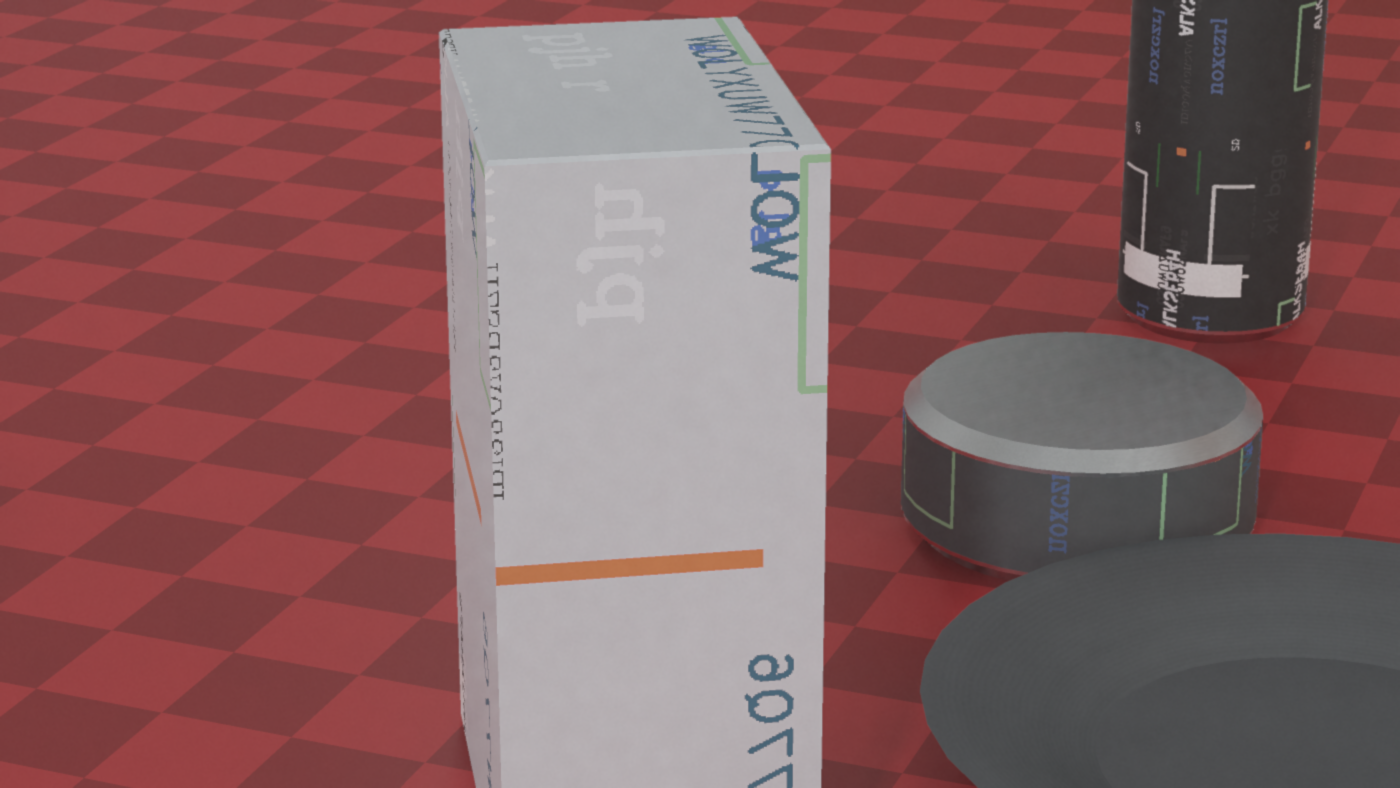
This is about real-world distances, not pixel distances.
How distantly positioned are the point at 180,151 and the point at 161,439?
257 millimetres

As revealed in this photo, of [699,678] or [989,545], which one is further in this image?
[989,545]

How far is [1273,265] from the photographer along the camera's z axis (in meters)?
0.857

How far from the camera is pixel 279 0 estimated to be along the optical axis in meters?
1.228

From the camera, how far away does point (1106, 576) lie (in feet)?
2.249

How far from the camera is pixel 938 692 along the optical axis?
629 millimetres

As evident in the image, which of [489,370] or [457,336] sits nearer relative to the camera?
[489,370]

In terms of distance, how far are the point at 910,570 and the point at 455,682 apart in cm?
11.7

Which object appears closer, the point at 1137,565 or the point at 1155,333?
the point at 1137,565

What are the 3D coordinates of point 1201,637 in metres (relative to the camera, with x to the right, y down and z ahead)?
(0.109, 0.053, 0.676)

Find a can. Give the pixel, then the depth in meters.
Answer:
[1075,449], 0.703 meters

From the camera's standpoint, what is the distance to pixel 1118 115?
1.077 metres

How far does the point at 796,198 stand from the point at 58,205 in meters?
0.503

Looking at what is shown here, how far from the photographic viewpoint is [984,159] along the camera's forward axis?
1029mm

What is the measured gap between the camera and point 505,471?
0.541 m

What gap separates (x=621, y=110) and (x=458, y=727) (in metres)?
0.163

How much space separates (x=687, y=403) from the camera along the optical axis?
54.2cm

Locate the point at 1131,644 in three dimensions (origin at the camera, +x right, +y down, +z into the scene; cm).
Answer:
(9.3, 5.4, 67.0)
